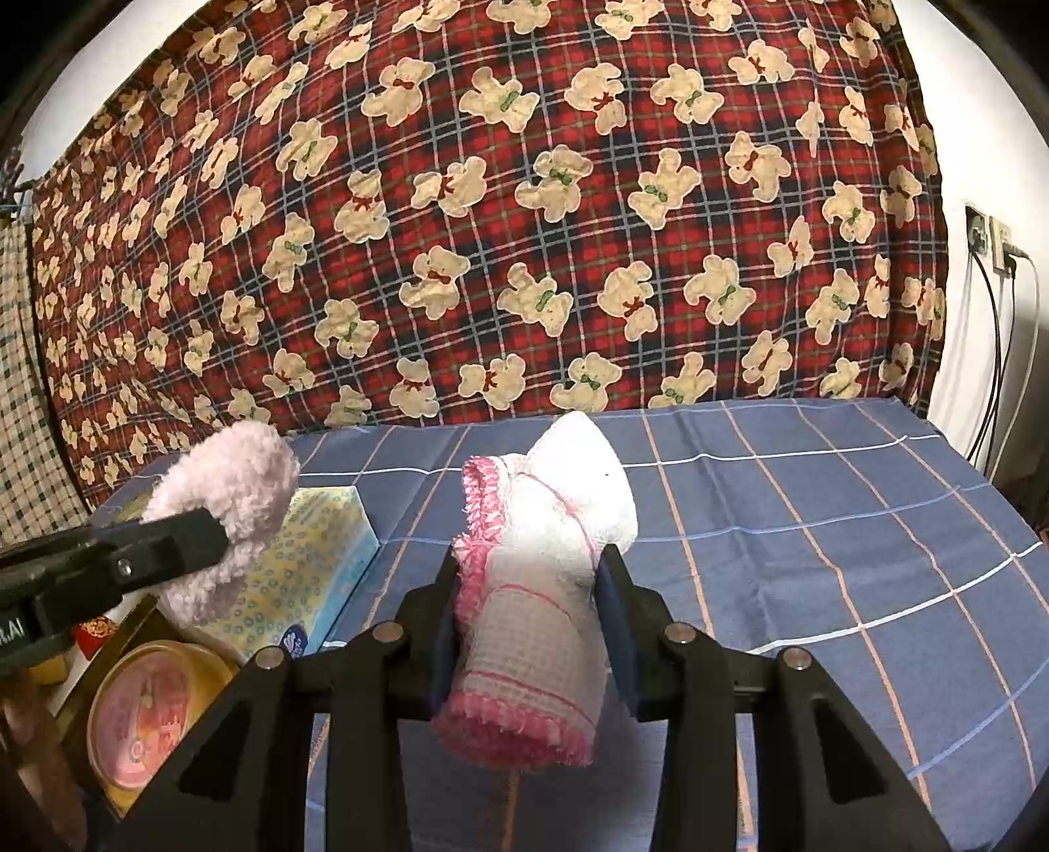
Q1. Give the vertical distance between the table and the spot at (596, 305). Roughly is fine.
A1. Its height is 109 millimetres.

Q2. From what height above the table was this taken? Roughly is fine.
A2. It's 169 millimetres up.

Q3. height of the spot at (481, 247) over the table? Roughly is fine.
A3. It's 178 millimetres up.

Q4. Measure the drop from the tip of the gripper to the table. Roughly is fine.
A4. The tips are 76 millimetres up.

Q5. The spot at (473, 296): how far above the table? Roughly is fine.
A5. Its height is 131 millimetres.

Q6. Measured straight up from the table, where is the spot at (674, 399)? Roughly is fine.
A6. Its height is 0 millimetres.

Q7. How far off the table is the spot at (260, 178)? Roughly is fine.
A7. Its height is 322 millimetres.

